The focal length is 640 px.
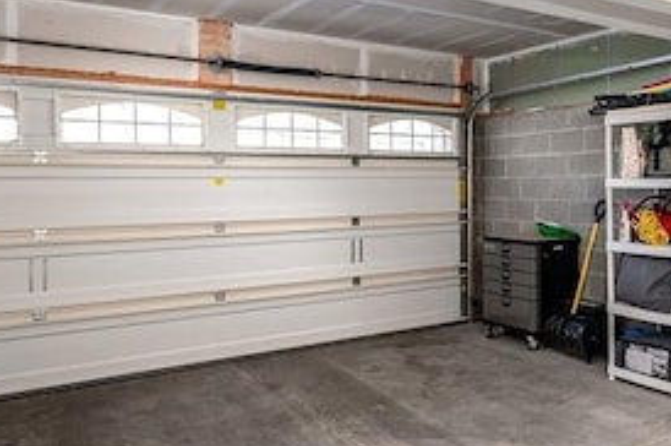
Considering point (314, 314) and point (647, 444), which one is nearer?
point (647, 444)

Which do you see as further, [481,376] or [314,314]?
[314,314]

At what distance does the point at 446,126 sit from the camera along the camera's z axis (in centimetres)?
651

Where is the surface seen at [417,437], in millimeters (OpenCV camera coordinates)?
(497, 1211, 3702)

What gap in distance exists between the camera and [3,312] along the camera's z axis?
4886 millimetres

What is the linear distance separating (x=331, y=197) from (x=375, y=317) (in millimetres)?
1242

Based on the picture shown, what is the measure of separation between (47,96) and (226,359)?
7.97ft

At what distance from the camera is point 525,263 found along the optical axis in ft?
17.7

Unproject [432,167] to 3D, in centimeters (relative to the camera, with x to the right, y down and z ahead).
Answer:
(102, -57, 637)

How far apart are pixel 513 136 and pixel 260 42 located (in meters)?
2.58

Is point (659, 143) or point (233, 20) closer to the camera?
point (659, 143)

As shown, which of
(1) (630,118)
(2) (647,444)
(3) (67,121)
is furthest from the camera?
(3) (67,121)

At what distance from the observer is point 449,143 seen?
6.52 m

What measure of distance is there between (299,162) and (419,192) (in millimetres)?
1297

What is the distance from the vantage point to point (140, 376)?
5.26 metres

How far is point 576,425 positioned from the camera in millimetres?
3692

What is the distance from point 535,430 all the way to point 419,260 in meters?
2.83

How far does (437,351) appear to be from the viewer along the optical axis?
5504mm

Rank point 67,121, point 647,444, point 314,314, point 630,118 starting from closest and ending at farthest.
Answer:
1. point 647,444
2. point 630,118
3. point 67,121
4. point 314,314

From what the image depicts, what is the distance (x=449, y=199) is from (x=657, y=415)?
10.4ft

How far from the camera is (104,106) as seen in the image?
509 centimetres

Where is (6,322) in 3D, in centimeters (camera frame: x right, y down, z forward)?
(-220, 66, 489)

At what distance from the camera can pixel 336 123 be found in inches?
235
